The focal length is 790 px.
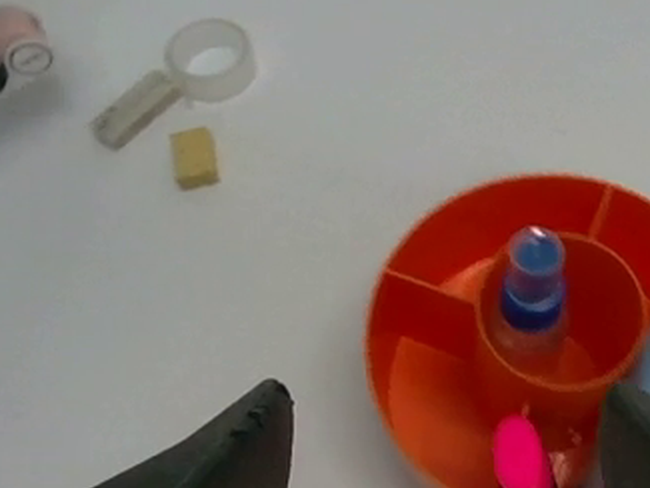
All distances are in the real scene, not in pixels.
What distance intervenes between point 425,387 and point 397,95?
0.194 m

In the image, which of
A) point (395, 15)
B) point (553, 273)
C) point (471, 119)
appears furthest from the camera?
point (395, 15)

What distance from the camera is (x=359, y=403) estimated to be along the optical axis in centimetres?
38.9

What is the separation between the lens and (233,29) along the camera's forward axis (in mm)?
498

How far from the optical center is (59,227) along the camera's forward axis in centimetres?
46.6

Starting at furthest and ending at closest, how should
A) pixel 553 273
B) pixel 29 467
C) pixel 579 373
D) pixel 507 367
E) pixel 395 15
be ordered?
1. pixel 395 15
2. pixel 29 467
3. pixel 579 373
4. pixel 507 367
5. pixel 553 273

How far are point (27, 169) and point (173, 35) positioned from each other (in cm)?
12.2

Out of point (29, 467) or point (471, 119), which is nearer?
point (29, 467)

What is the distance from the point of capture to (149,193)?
46.8cm

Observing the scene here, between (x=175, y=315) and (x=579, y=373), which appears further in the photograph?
(x=175, y=315)

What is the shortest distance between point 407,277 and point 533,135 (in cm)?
16.5

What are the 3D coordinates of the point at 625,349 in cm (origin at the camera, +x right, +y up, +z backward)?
(11.3, -3.9, -28.2)

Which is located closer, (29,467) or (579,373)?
(579,373)

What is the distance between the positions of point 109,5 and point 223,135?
0.449 feet

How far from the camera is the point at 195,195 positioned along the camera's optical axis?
0.463 m

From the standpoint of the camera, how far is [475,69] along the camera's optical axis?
477 millimetres

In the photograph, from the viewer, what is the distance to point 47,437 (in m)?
0.407

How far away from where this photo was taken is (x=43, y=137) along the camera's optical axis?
1.636 feet

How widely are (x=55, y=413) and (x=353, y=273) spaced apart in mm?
163

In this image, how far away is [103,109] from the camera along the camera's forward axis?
0.503 m

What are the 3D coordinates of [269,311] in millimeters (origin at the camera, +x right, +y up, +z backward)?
(-28, -35, -421)

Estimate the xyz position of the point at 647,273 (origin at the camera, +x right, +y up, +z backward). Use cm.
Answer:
(14.4, -1.3, -33.5)

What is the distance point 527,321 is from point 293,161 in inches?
9.11
